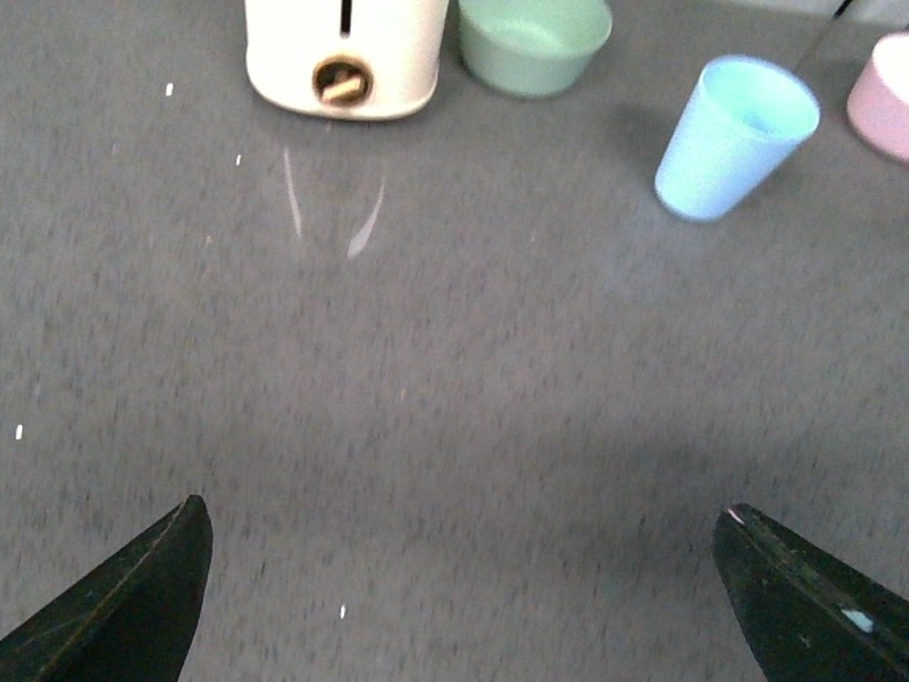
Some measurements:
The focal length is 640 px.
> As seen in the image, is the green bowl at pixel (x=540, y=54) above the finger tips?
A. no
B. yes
B
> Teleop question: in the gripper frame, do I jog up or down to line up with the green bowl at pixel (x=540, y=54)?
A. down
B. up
B
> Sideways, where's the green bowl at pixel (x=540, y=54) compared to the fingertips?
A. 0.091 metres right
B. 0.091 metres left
A
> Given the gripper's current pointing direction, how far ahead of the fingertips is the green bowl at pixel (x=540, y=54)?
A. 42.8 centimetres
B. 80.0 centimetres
A
